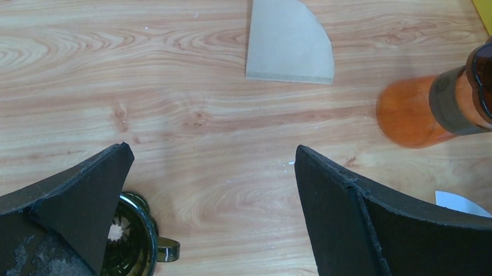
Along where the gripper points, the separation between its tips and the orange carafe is 4.5 inches.
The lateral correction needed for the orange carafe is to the right.
